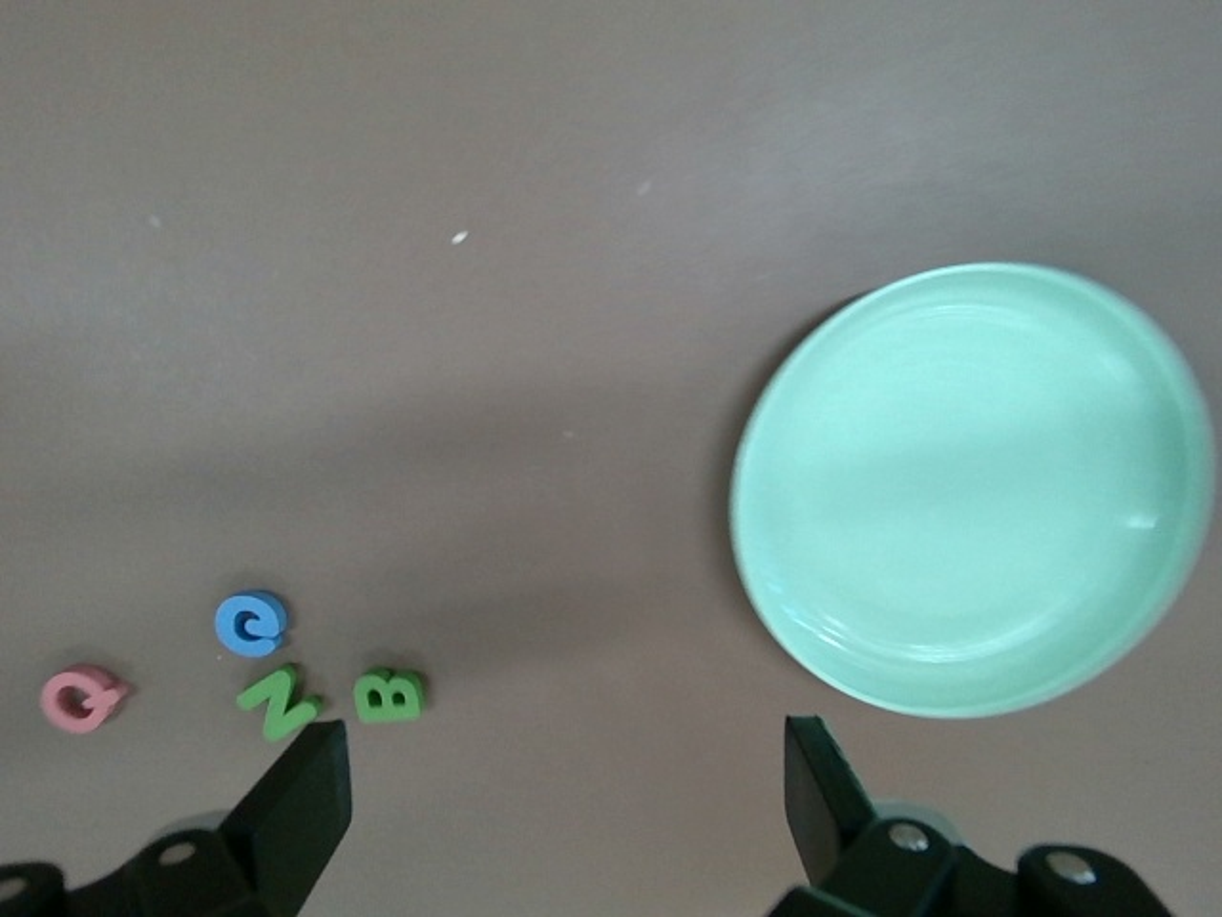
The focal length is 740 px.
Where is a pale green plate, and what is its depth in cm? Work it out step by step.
Position in the image: (976, 490)
Endpoints: (971, 264), (971, 717)
Span in the image = 717 − 264 = 453 px
Physical span ≈ 20.0 cm
Depth = focal length × physical span ÷ span in the image = 740 × 20.0 ÷ 453 = 32.7 cm
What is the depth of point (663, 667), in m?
0.358
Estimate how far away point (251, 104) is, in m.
0.311
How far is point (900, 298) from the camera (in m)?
0.307
